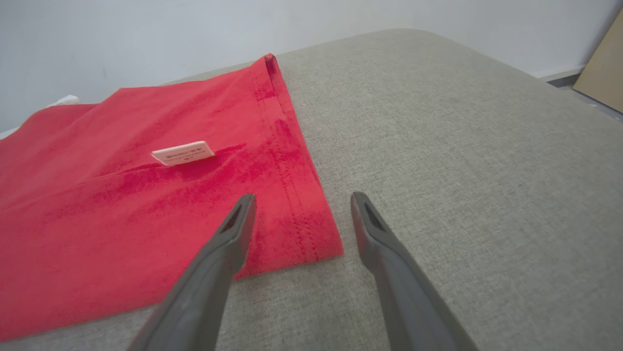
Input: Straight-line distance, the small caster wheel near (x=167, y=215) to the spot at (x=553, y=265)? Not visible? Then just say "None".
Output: None
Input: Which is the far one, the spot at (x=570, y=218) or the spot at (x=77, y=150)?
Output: the spot at (x=77, y=150)
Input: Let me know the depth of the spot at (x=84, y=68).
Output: 39.6 cm
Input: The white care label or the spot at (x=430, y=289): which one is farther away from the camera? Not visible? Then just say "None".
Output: the white care label
